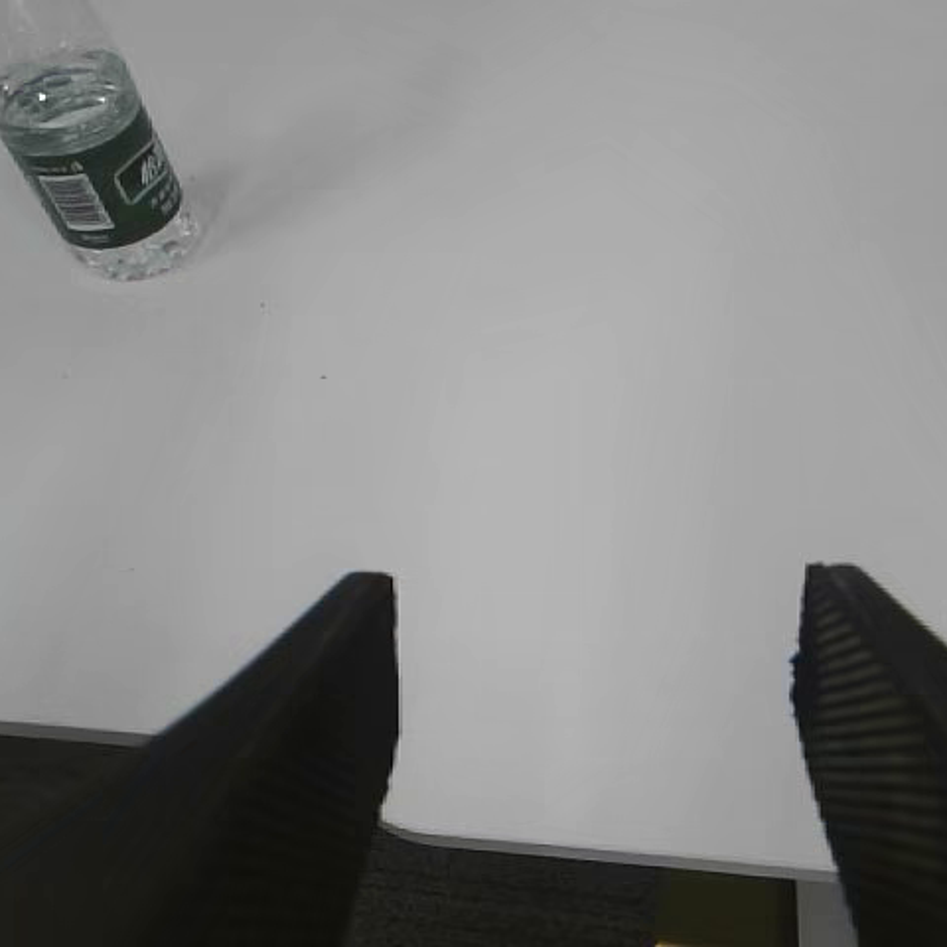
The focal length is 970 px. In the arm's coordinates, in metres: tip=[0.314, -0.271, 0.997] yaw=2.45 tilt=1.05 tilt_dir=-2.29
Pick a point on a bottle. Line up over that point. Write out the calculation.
Bottle: at (62, 99)
Where the gripper would land: (562, 939)
Error right in the image ≈ -0.201 m
Error up in the image ≈ 0.285 m
Image right, in the arm's axes = (cos(yaw), sin(yaw)) = (cos(2.45), sin(2.45)) = (-0.770, 0.638)
Image up, in the arm's axes = (-sin(yaw), cos(yaw)) = (-0.638, -0.770)
Move = error right × image right + error up × image up = -0.201 × (-0.770, 0.638) + 0.285 × (-0.638, -0.770) = (-0.027, -0.348) m
Goal = tip + move = (0.314, -0.271) + (-0.027, -0.348) = (0.287, -0.619) m
Length of the move = √((-0.027)² + (-0.348)²) = 0.349 m
Lined up to begin with (within 0.02 m)? 0.349 ≥ 0.02, so no
